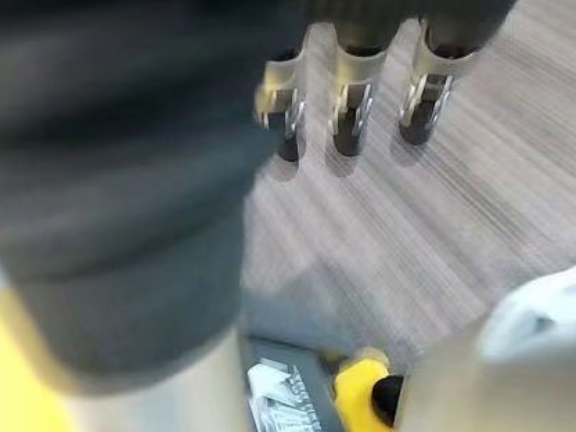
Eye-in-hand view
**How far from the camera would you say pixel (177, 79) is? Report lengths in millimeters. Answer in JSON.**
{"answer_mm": 47}

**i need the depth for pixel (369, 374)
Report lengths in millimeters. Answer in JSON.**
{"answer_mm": 537}

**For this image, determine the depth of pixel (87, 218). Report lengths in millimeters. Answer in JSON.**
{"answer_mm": 53}

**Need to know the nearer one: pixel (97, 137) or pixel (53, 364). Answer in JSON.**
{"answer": "pixel (97, 137)"}

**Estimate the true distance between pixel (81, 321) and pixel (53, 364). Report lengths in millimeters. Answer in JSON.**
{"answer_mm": 28}

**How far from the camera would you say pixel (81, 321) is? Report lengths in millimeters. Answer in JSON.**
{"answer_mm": 75}

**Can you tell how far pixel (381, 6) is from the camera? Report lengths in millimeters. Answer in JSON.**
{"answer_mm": 60}

